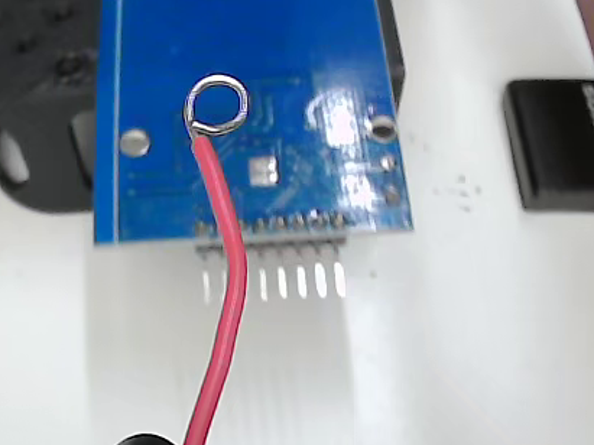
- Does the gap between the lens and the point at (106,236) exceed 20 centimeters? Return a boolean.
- True
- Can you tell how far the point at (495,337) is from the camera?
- 33.8 centimeters
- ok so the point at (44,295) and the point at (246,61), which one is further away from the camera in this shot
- The point at (44,295)
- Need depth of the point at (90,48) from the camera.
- 30.4 centimeters
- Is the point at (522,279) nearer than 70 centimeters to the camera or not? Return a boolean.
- True
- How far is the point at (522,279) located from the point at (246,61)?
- 12.9 centimeters
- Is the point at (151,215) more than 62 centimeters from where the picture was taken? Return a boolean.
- False
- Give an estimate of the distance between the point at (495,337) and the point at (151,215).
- 13.4 centimeters
